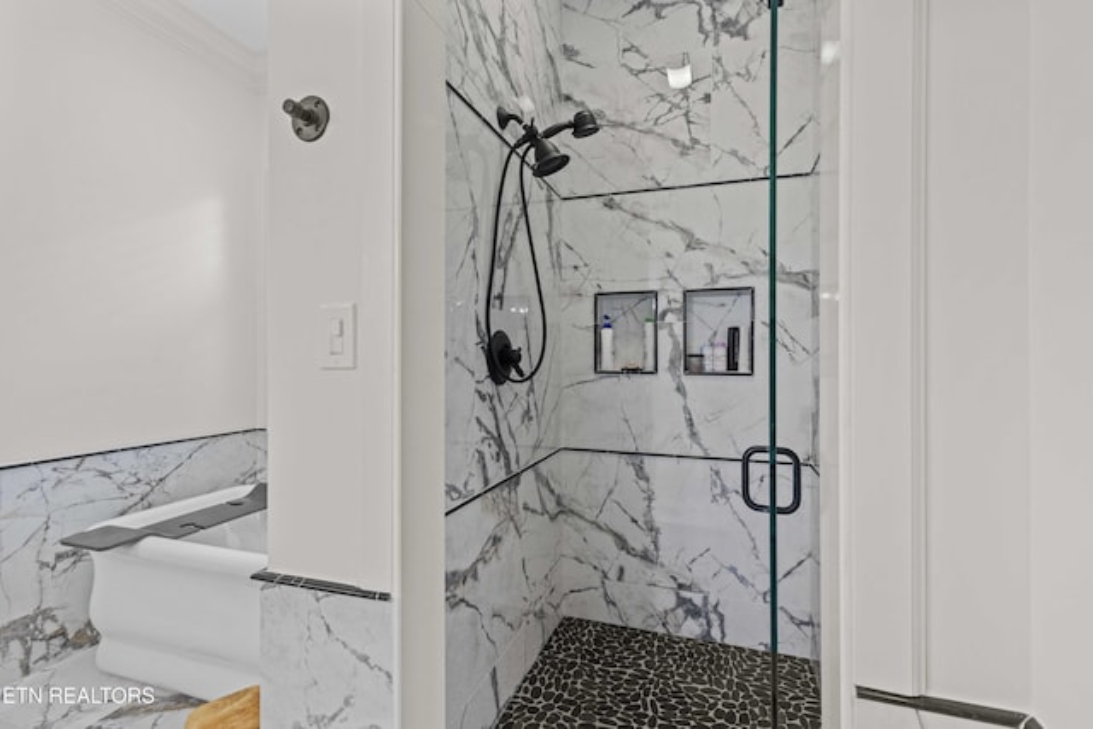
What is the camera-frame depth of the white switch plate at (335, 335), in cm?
93.8
